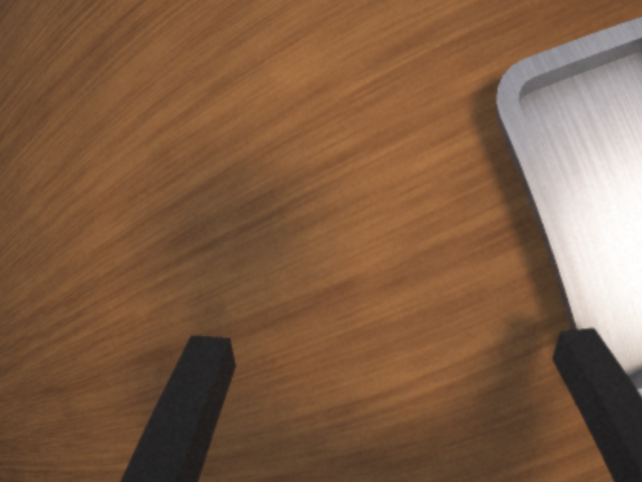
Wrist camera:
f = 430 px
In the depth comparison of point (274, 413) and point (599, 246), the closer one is point (599, 246).
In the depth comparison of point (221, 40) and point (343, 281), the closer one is point (343, 281).
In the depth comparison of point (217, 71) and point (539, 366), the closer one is point (539, 366).
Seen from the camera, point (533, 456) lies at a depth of 12.4 cm.
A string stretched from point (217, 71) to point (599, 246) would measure 16.4 cm.
